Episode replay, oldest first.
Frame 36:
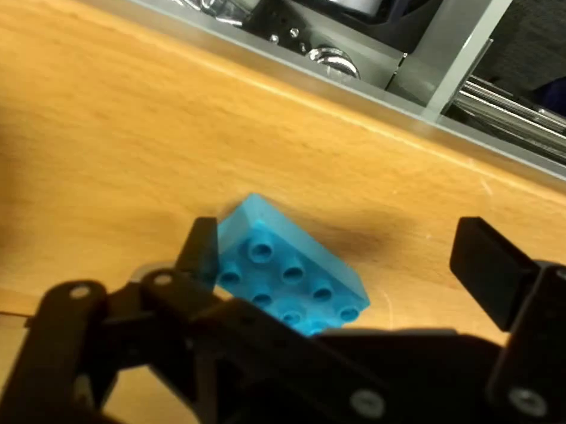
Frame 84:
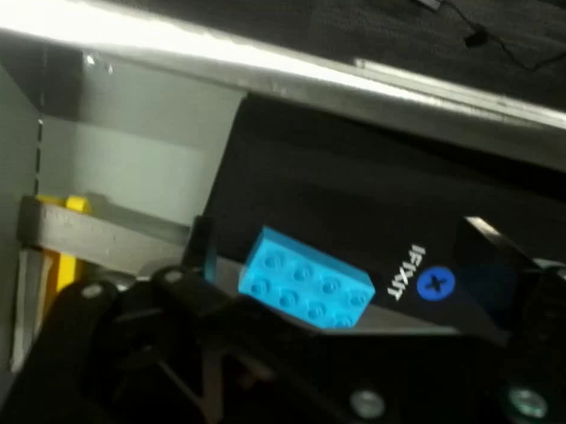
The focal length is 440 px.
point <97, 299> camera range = 10cm
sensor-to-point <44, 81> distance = 24cm
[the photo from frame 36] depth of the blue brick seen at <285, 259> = 17cm
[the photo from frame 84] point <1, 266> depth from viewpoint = 24cm
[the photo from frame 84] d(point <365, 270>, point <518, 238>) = 8cm
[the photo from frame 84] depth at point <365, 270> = 25cm
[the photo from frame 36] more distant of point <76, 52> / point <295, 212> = Point <295, 212>
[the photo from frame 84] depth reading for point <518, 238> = 24cm
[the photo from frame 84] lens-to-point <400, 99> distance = 18cm
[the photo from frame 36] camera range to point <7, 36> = 13cm
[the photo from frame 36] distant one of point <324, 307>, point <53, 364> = Point <324, 307>
